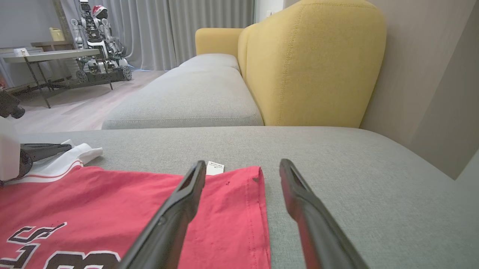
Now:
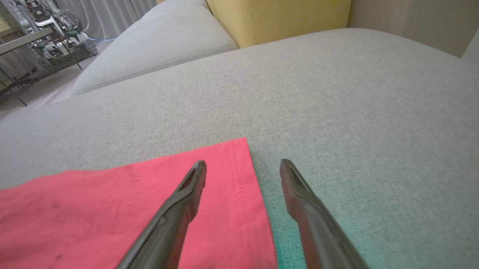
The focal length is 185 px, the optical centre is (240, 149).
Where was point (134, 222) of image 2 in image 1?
out of view
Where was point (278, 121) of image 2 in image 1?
hidden
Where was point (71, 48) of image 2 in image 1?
[109, 69]
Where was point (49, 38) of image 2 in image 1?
[94, 57]
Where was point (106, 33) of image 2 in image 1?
[144, 64]
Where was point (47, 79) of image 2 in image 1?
[78, 89]
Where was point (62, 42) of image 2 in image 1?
[103, 62]
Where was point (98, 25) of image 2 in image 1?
[140, 56]
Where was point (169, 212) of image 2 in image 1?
on the gripper
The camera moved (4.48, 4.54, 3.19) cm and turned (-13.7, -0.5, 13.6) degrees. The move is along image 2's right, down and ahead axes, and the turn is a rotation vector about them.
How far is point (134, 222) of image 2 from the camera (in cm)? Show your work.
In image 1: out of view, so can't triangulate
Estimated depth ≈ 13.4 cm
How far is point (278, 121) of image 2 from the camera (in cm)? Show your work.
In image 1: hidden, so can't triangulate
Estimated depth ≈ 19.2 cm
